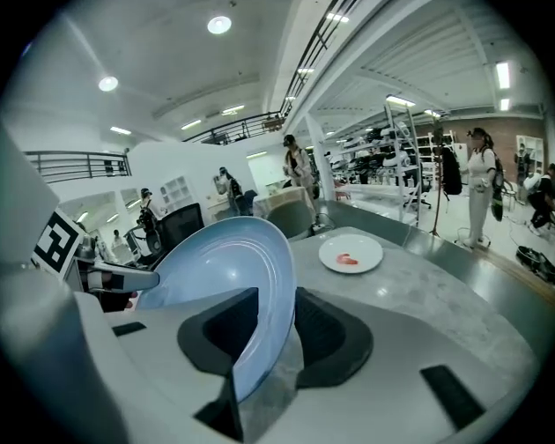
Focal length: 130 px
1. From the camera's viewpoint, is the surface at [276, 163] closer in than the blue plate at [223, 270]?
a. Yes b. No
b
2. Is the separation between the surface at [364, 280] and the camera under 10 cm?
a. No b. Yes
a
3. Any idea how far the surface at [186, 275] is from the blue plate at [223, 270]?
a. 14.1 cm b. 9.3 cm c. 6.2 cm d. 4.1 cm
c
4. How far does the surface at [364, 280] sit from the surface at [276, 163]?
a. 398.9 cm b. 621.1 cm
b
